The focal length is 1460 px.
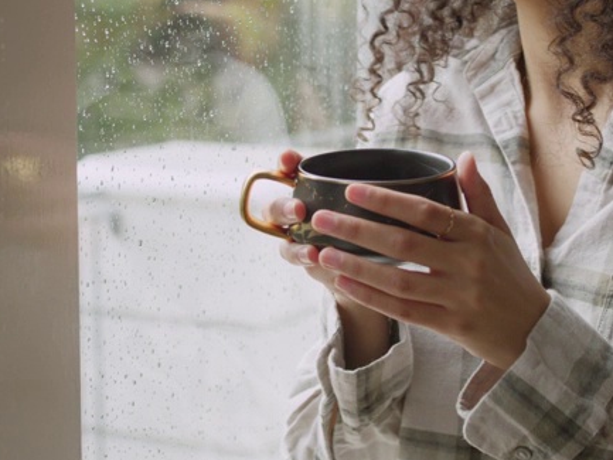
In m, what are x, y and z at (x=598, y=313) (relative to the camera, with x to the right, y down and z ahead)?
(0.22, 0.06, 1.11)

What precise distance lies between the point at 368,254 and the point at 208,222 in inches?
11.8

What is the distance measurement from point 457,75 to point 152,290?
1.13 feet

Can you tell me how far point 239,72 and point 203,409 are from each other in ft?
0.94

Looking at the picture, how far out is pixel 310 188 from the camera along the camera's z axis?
3.13 ft

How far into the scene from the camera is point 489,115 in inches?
48.9

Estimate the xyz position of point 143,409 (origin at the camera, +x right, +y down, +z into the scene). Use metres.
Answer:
(-0.13, 0.14, 1.15)

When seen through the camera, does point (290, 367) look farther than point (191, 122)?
Yes

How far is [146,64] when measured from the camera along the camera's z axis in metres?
1.10

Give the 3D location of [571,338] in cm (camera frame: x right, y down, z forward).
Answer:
(18, 7, 99)

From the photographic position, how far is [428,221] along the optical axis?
0.94 meters

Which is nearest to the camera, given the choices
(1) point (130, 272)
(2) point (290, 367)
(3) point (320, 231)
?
(3) point (320, 231)

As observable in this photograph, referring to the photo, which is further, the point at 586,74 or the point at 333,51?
the point at 333,51

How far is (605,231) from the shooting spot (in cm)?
113

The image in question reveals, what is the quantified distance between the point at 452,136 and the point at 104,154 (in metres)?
0.34

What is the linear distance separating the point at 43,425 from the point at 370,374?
0.96ft

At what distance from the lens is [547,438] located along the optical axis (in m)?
1.00

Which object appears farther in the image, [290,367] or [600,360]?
[290,367]

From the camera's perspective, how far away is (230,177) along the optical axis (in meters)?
1.24

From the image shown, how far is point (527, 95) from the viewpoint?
1.25 m

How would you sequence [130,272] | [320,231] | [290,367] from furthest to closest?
[290,367], [130,272], [320,231]

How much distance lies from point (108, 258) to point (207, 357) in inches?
7.5

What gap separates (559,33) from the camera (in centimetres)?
118
